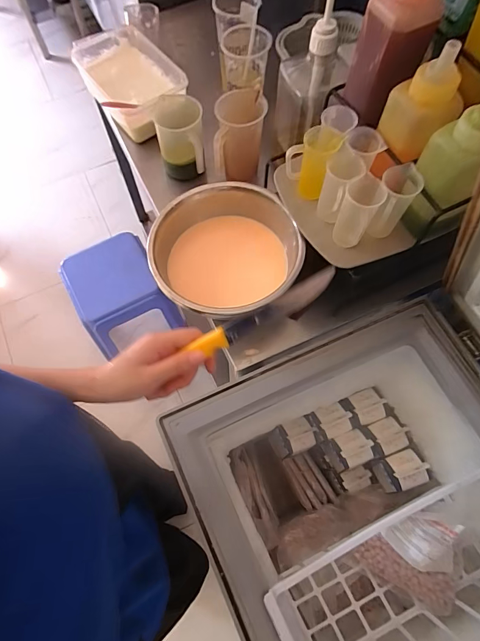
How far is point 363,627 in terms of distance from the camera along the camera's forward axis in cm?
54.4

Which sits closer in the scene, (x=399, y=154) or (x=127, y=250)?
(x=399, y=154)

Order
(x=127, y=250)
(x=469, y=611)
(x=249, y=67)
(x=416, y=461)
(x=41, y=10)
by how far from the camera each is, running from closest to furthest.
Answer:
(x=469, y=611), (x=416, y=461), (x=249, y=67), (x=127, y=250), (x=41, y=10)

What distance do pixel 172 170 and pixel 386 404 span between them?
0.662 meters

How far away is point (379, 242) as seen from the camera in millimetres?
587

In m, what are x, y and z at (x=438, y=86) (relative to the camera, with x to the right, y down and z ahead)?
(0.249, -0.285, 0.513)

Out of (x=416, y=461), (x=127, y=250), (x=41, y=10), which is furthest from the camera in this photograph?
(x=41, y=10)

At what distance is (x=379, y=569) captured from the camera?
0.567 meters

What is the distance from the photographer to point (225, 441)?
0.650 meters

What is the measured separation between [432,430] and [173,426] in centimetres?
47.7

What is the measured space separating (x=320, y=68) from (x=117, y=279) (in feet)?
2.429

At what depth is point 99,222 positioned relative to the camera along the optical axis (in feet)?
6.264

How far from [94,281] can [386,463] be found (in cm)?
95.9

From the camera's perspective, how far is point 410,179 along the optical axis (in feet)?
1.792

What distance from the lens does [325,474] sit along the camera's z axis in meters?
0.816

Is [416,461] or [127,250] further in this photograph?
[127,250]

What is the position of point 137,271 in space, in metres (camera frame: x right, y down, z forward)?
(-0.320, -0.140, 1.114)

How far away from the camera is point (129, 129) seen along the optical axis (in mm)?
828

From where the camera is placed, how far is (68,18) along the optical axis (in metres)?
2.206

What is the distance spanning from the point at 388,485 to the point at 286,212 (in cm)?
57.6

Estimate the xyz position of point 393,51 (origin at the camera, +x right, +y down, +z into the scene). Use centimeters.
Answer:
(19.8, -34.2, 53.9)

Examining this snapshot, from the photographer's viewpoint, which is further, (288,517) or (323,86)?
(288,517)

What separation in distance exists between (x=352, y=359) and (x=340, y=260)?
17.4 cm
